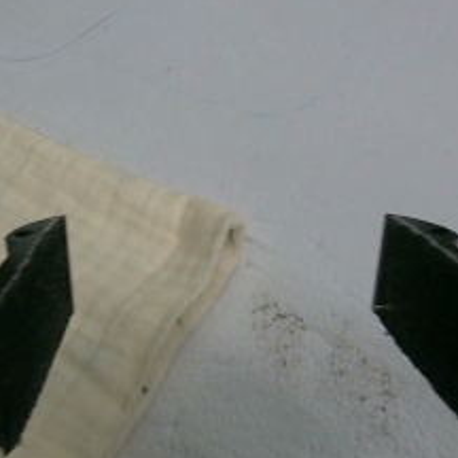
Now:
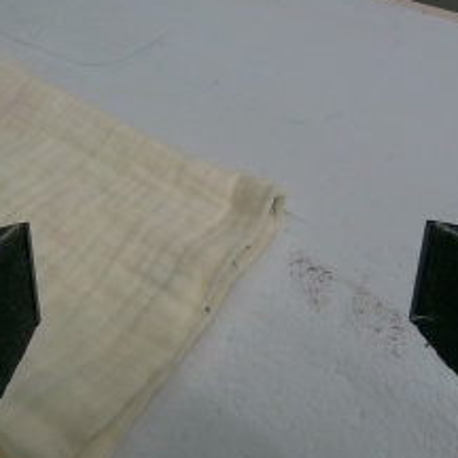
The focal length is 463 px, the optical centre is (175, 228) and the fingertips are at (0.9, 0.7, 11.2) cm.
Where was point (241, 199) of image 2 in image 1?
[189, 231]
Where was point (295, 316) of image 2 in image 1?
[258, 387]
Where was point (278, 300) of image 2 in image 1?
[237, 364]
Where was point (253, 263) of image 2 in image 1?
[206, 316]
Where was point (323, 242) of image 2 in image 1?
[294, 278]
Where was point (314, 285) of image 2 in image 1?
[283, 339]
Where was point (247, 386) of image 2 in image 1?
out of view
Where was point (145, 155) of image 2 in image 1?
[72, 180]
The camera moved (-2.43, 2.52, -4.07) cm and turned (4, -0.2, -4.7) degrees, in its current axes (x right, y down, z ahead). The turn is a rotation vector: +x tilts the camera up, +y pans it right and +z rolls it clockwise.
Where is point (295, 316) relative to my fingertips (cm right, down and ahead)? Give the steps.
Match in image 1: (258, 387)
Lens distortion: small
Without the rotation = (258, 387) rotated by (-4, 0.2, 4.7) degrees = (247, 431)
Parallax in y = 431 − 316 = 115 px
Pixels from centre = 431 − 228 = 203 px
Depth = (focal length × move down − pixels from centre × move ahead) / parallax = (463 × 2.52 − 203 × (-4.07)) / 115 = (1166.76 − (-826.21)) / 115 = 1992.97 / 115 = 17.3 cm
Right of the camera = (x − centre x) × depth / focal length = (295 − 175) × 17.3 / 463 = 4.5 cm
Down from the camera = (y − centre y) × depth / focal length = (316 − 228) × 17.3 / 463 = 3.3 cm
Offset = (right, down, depth) − fingertips = (4.5, 3.3, 17.3) − (0.9, 0.7, 11.2) = (3.6, 2.6, 6.1) cm
If I closed now, would that point be between the fingertips? no
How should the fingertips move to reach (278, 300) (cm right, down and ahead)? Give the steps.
Match in image 1: (237, 364)
Lens distortion: small
Without the rotation = (237, 364) rotated by (-4, 0.2, 4.7) degrees = (227, 405)
Parallax in y = 405 − 300 = 105 px
Pixels from centre = 405 − 228 = 177 px
Depth = (focal length × move down − pixels from centre × move ahead) / parallax = (463 × 2.52 − 177 × (-4.07)) / 105 = (1166.76 − (-720.39)) / 105 = 1887.15 / 105 = 18.0 cm
Right of the camera = (x − centre x) × depth / focal length = (278 − 175) × 18.0 / 463 = 4.0 cm
Down from the camera = (y − centre y) × depth / focal length = (300 − 228) × 18.0 / 463 = 2.8 cm
Offset = (right, down, depth) − fingertips = (4.0, 2.8, 18.0) − (0.9, 0.7, 11.2) = (3.1, 2.1, 6.8) cm
If I closed now, would that point be between the fingertips? no
